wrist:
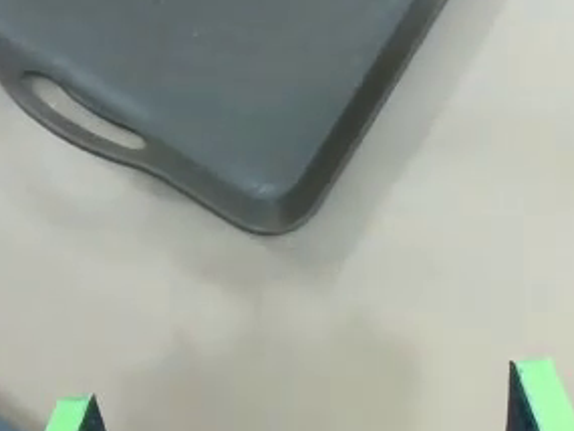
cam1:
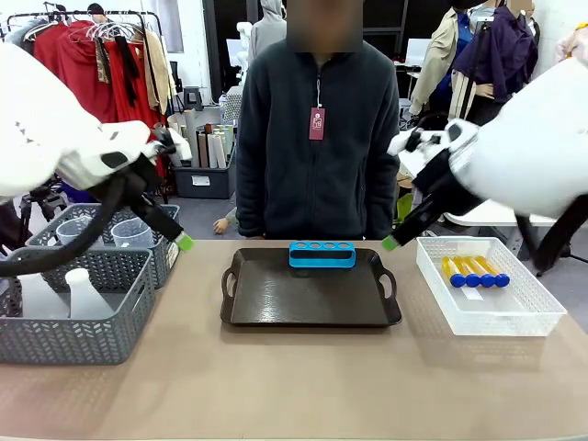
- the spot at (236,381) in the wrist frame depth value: 15.9 inches
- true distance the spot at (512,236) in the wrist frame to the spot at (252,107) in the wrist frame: 6.7 inches
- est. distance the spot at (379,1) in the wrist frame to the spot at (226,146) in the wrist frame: 5.0 inches
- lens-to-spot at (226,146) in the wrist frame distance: 16.3 inches
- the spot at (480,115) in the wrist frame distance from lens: 16.7 inches
